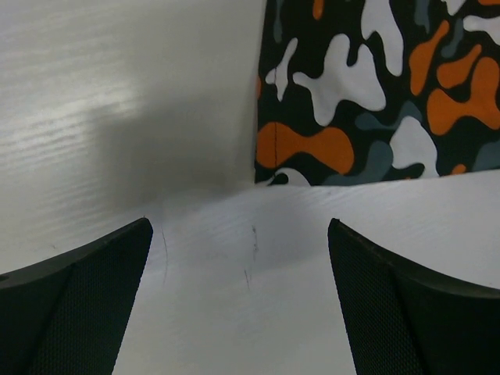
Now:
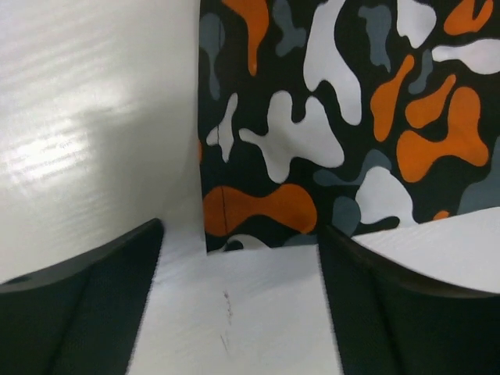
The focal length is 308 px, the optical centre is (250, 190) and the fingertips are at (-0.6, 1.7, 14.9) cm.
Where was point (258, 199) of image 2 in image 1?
[304, 138]
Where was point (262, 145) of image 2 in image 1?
[313, 89]
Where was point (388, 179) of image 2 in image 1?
[419, 129]
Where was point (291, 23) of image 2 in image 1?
out of view
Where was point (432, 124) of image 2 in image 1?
[458, 86]
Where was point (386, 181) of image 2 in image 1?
[417, 130]
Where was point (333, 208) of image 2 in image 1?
[368, 152]
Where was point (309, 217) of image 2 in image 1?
[347, 160]
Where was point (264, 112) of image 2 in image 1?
[321, 55]
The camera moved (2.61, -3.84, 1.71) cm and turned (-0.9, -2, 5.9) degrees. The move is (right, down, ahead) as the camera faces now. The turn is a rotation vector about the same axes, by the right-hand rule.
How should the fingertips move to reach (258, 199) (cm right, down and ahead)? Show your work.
In image 1: (304, 138)
Lens distortion: small
With the camera's turn undone = (304, 138) rotated by (0.9, 2, -5.9) degrees = (309, 127)
Disparity in y = 127 - 199 = -72 px
Pixels from centre = 127 - 190 = -63 px
Depth = (focal length * move down - pixels from centre * move ahead) / disparity = (308 * (-3.84) - (-63) * 1.71) / (-72) = (-1182.72 - (-107.73)) / (-72) = -1074.99 / (-72) = 14.9 cm
Right of the camera = (x - centre x) * depth / focal length = (258 - 250) * 14.9 / 308 = 0.4 cm
Down from the camera = (y - centre y) * depth / focal length = (199 - 190) * 14.9 / 308 = 0.4 cm
From the fingertips = (right, down, depth) - fingertips = (0.4, 0.4, 14.9) - (-0.6, 1.7, 14.9) = (1.0, -1.3, 0.0) cm
Between the fingers? maybe
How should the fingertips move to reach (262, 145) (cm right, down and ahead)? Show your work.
In image 1: (313, 89)
Lens distortion: small
With the camera's turn undone = (313, 89) rotated by (0.9, 2, -5.9) degrees = (314, 76)
Disparity in y = 76 - 145 = -69 px
Pixels from centre = 76 - 190 = -114 px
Depth = (focal length * move down - pixels from centre * move ahead) / disparity = (308 * (-3.84) - (-114) * 1.71) / (-69) = (-1182.72 - (-194.94)) / (-69) = -987.78 / (-69) = 14.3 cm
Right of the camera = (x - centre x) * depth / focal length = (262 - 250) * 14.3 / 308 = 0.6 cm
Down from the camera = (y - centre y) * depth / focal length = (145 - 190) * 14.3 / 308 = -2.1 cm
From the fingertips = (right, down, depth) - fingertips = (0.6, -2.1, 14.3) - (-0.6, 1.7, 14.9) = (1.2, -3.8, -0.6) cm
Between the fingers? no
